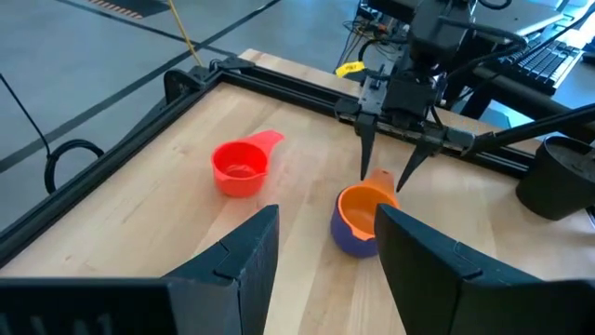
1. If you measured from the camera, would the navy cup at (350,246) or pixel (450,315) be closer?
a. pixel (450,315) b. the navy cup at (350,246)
a. pixel (450,315)
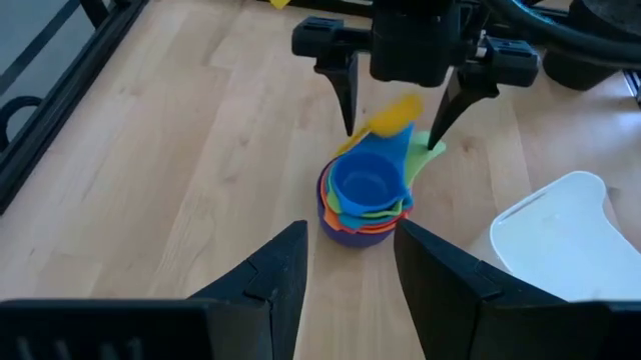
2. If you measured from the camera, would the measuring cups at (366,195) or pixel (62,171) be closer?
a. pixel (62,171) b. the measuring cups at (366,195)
b. the measuring cups at (366,195)
